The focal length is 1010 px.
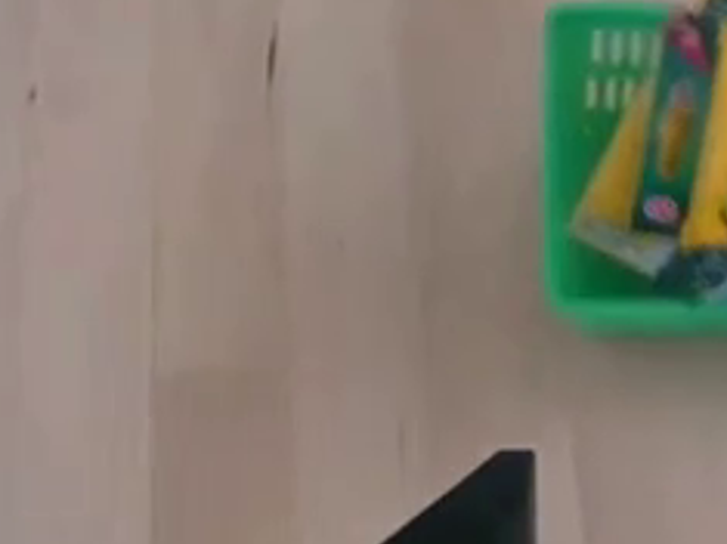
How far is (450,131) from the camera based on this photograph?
390mm

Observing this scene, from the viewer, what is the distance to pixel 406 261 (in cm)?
37.2

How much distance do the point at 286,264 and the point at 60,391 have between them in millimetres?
86

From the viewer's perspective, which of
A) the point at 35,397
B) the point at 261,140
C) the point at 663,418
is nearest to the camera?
the point at 663,418

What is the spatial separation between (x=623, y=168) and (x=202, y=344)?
0.159 meters

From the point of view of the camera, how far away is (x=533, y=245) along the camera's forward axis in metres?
0.369

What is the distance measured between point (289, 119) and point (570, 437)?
161 millimetres

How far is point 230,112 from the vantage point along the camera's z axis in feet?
1.323

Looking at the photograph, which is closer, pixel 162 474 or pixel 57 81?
pixel 162 474

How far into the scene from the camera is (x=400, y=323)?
36.3 centimetres

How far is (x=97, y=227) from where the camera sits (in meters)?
0.391

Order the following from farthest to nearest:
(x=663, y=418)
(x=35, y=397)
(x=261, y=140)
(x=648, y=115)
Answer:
(x=261, y=140) → (x=35, y=397) → (x=663, y=418) → (x=648, y=115)

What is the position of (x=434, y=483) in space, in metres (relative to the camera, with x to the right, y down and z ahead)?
(0.024, 0.072, 0.341)

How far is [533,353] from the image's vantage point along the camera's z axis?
1.158ft

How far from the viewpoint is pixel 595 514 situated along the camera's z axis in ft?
1.080

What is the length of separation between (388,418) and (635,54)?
148mm

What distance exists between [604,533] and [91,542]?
0.549ft

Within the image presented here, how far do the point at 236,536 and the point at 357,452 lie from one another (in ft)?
0.153

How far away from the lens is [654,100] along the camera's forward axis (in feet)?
0.979

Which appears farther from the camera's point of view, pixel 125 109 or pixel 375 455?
pixel 125 109

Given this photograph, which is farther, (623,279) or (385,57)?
(385,57)

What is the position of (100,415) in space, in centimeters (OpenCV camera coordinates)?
(-8.6, 4.9, 36.4)

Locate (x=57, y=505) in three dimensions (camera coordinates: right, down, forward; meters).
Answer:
(-0.097, 0.077, 0.354)
